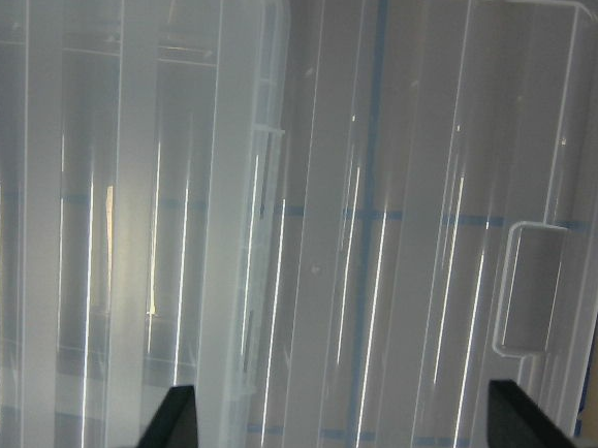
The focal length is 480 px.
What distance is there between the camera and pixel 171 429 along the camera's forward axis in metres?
0.122

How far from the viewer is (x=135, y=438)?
16.79 inches

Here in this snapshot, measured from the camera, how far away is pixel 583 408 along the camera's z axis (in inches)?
19.53

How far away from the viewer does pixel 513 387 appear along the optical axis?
135mm

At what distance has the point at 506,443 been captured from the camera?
0.134 m

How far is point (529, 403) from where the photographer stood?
0.126m
